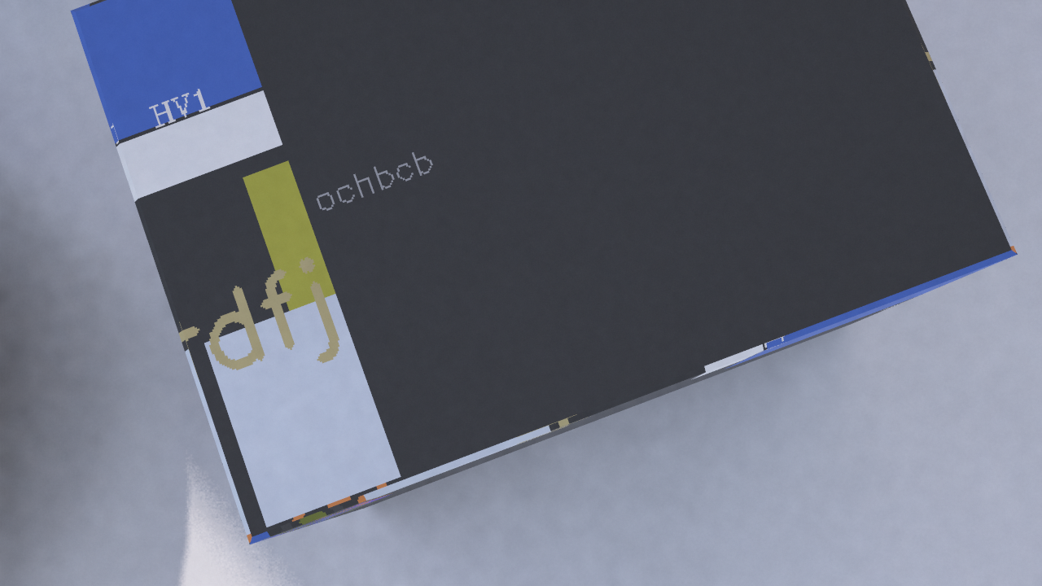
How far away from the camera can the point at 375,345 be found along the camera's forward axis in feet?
0.51

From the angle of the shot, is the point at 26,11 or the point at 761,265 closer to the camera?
the point at 761,265

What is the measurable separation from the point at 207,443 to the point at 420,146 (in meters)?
0.12

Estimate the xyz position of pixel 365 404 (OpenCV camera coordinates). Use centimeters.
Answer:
(-2.0, 1.5, 15.5)

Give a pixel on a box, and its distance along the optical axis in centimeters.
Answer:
(514, 212), 15.8 centimeters

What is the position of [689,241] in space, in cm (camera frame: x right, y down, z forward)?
(2.2, -0.7, 15.6)

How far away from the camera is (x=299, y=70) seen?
0.529ft

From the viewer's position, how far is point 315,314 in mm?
157

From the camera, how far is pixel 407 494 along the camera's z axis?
0.25 m

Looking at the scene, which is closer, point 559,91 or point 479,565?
point 559,91

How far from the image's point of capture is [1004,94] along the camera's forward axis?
0.25 meters

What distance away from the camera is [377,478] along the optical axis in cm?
15.4

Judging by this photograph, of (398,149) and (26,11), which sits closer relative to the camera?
(398,149)

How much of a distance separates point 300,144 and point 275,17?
1.8 cm

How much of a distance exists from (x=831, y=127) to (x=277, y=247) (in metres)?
0.08

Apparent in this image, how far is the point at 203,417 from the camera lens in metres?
0.25

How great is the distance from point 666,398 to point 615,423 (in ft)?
0.04

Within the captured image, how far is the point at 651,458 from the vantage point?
245mm
